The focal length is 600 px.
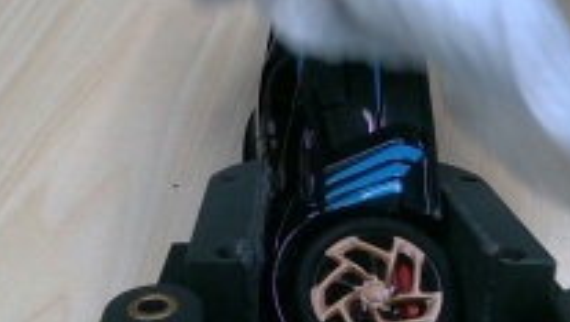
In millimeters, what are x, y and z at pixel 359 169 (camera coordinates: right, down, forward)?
(10, 1, 84)

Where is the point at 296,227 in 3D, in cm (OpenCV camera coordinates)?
(0.2, 0.9, 8.2)

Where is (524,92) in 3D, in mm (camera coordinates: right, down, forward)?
(34, -10, 85)

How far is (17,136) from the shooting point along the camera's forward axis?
0.187 metres

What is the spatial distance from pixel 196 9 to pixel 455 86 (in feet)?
0.479

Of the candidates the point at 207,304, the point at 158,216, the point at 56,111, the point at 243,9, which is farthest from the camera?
the point at 243,9

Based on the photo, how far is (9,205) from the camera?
17.2cm

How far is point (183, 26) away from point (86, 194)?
0.074 meters

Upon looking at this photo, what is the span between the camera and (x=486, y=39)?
0.085 m

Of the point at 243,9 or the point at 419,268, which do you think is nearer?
the point at 419,268

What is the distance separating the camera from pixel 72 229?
0.165m

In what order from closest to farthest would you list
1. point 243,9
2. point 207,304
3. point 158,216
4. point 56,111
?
point 207,304 < point 158,216 < point 56,111 < point 243,9

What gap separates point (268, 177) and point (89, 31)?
0.494 feet

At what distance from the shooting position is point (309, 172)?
0.085m

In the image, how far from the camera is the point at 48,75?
20.3 centimetres

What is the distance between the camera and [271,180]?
90 mm

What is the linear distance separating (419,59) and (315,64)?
0.054 feet

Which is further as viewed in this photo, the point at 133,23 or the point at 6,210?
the point at 133,23

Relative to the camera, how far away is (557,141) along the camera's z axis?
0.084 m

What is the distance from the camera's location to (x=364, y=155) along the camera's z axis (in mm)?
85

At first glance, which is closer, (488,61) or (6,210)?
(488,61)

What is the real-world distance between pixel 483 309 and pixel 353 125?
3.1 cm

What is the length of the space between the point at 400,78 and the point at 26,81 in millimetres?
155
